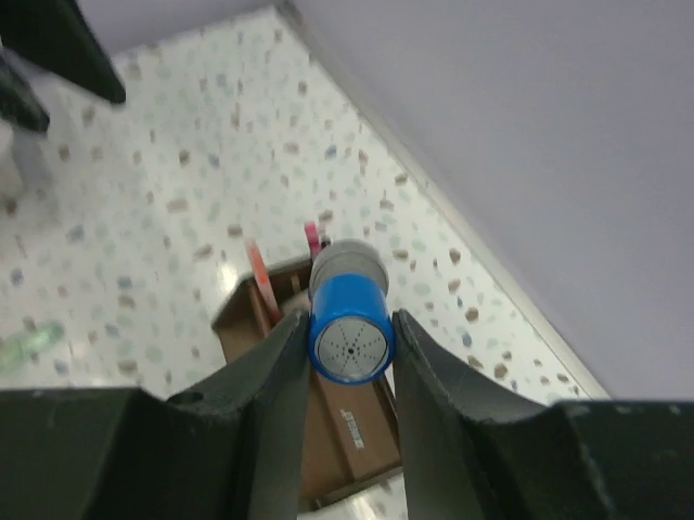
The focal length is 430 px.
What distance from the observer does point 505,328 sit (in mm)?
504

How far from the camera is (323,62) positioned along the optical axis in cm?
65.3

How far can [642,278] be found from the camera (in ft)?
1.249

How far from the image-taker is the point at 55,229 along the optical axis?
49.2cm

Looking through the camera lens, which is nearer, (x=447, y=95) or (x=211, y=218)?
(x=447, y=95)

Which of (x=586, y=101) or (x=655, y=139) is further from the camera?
(x=586, y=101)

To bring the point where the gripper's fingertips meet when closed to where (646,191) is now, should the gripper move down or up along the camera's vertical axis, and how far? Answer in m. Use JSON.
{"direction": "up", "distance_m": 0.078}

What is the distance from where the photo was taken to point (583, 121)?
1.172 feet

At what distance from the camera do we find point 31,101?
0.617ft

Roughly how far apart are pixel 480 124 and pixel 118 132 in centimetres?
45.9

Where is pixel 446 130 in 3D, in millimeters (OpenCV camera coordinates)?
(111, -166, 520)

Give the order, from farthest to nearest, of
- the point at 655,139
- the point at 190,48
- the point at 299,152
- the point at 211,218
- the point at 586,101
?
the point at 190,48
the point at 299,152
the point at 211,218
the point at 586,101
the point at 655,139

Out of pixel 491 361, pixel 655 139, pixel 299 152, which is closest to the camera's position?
pixel 655 139

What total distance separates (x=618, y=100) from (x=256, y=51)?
518 mm

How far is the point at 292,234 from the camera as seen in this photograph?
523mm

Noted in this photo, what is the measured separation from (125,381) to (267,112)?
0.391 m

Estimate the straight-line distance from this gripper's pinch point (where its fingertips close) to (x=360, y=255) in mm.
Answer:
31

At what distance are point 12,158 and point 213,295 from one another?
279 millimetres

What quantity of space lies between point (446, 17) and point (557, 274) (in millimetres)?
298

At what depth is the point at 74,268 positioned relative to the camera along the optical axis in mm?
475

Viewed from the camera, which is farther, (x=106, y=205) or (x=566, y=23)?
(x=106, y=205)

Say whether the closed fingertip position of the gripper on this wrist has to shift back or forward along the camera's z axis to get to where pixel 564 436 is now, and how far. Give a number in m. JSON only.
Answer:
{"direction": "back", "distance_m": 0.117}

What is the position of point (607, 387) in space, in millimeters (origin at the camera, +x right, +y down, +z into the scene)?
(290, 139, 485)

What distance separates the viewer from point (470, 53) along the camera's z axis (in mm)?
430

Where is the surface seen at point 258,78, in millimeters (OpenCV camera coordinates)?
(-142, -276, 623)

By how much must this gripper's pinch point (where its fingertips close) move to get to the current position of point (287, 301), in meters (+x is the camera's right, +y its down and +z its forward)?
(-0.059, 0.013, 0.230)

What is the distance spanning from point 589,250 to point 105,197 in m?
0.548
